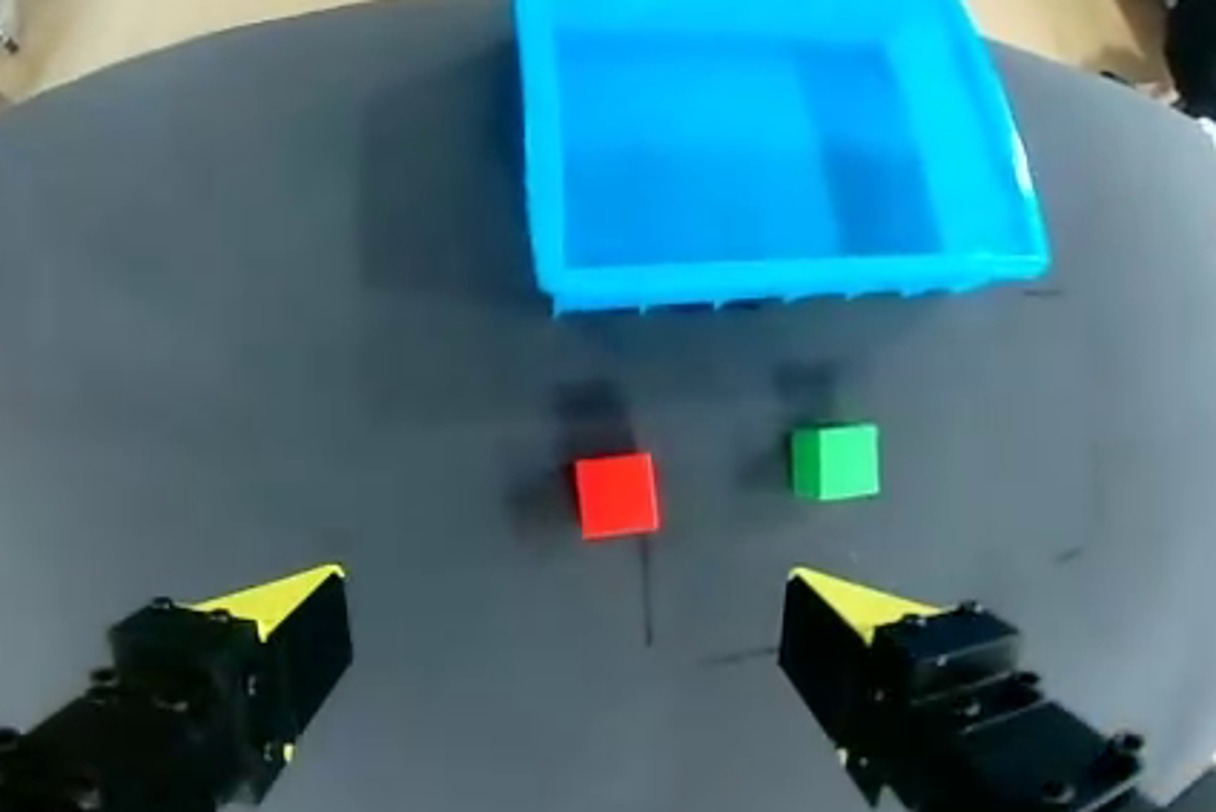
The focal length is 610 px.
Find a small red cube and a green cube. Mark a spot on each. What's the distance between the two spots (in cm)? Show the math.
Small red cube: at (615, 489), depth ≈ 22.6 cm
Green cube: at (833, 457), depth ≈ 22.9 cm
Gap across the image ≈ 9.2 cm
Depth gap = 22.9 − 22.6 = 0.3 cm
Total distance = √(gap across the image² + depth gap²) = √(9.2² + 0.3²) = 9.2 cm
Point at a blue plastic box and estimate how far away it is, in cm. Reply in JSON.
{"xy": [770, 116], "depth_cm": 27.7}
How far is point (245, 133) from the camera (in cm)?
27.4
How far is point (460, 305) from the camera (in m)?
0.264
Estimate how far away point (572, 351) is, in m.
0.262
